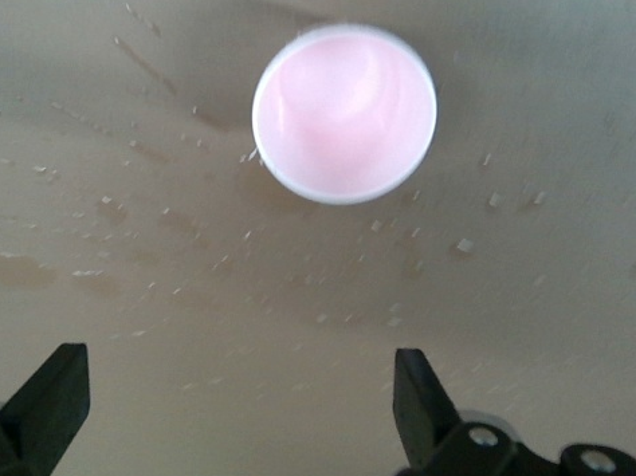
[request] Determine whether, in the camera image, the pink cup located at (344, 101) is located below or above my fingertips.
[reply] above
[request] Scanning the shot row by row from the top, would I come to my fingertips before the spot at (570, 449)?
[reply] yes
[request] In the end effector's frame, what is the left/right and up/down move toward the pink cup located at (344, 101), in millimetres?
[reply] right 49 millimetres, then up 95 millimetres
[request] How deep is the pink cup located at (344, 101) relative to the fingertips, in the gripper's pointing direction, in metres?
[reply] 0.139 metres
